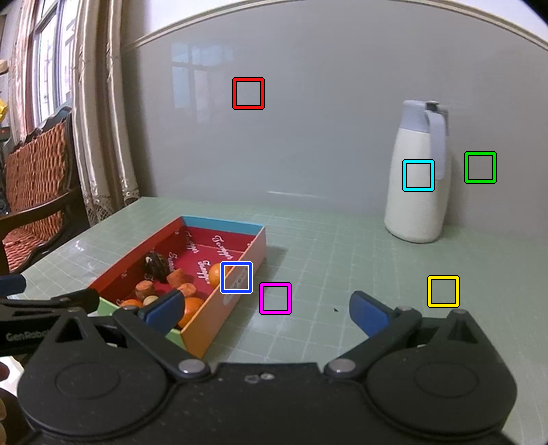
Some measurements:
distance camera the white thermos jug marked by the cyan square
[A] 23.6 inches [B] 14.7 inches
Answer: B
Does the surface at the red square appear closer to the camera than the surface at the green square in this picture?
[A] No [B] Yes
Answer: A
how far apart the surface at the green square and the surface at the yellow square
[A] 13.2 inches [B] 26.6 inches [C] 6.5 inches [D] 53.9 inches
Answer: A
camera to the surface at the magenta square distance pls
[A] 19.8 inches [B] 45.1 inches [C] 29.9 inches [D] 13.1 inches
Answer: D
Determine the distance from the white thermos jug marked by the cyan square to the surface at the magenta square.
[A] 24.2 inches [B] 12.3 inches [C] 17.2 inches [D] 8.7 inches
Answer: B
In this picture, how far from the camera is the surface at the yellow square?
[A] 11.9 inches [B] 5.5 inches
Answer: A
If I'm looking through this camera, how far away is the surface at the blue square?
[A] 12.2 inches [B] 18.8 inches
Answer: A
